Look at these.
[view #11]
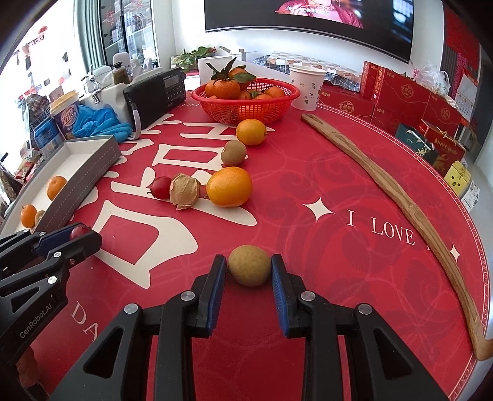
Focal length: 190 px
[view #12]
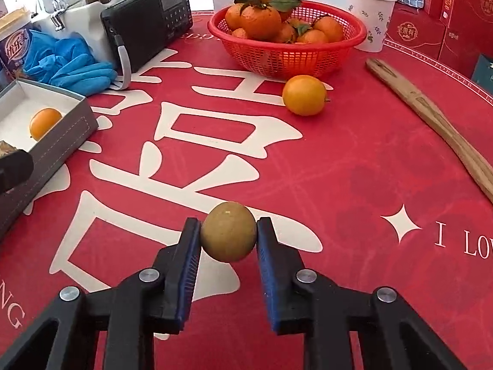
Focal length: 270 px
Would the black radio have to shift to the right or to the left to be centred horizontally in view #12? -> right
